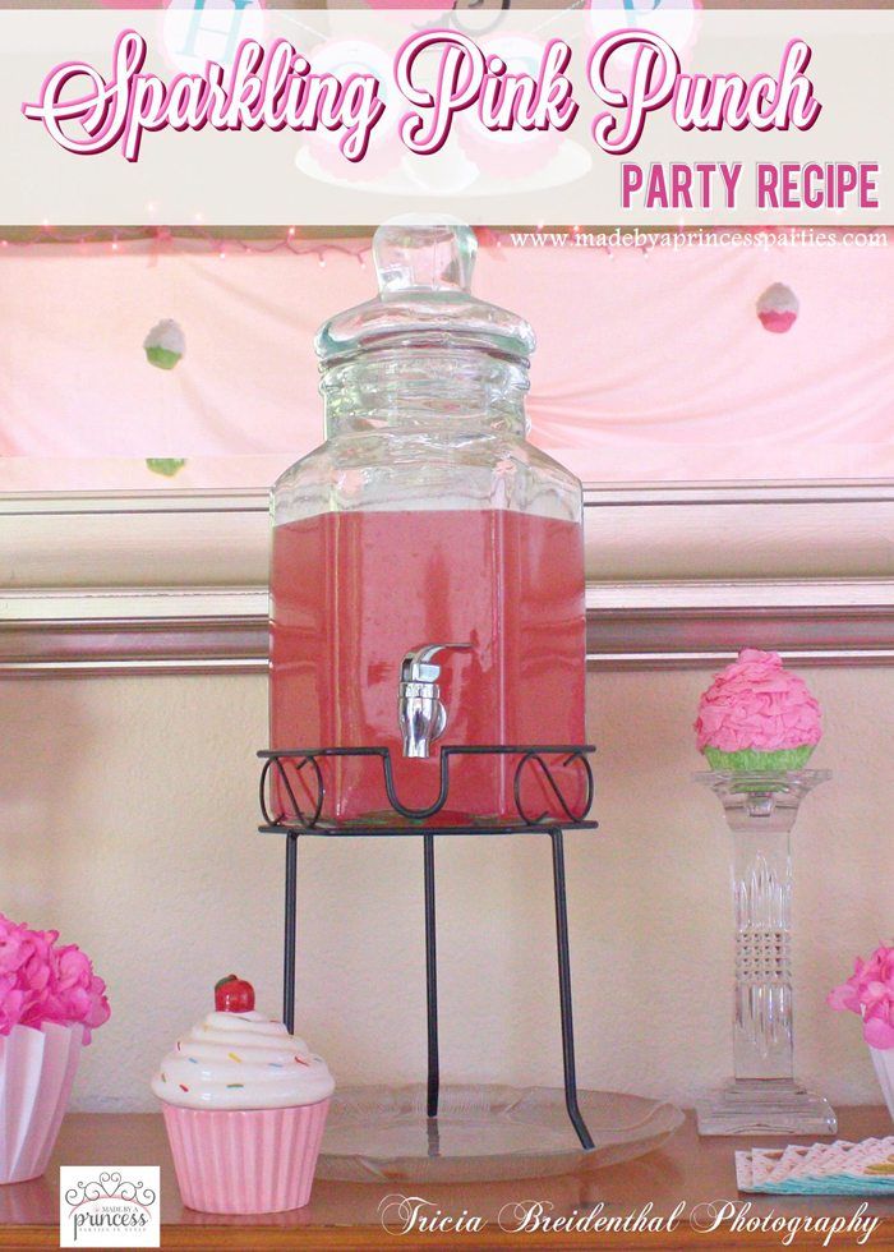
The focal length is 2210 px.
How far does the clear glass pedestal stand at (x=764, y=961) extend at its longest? 0.23 m
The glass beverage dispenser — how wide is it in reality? 0.19 m
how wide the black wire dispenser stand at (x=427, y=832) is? 0.23 m
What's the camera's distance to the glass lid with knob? 1.40 m
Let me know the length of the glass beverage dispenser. 0.36 m
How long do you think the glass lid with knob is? 0.13 m
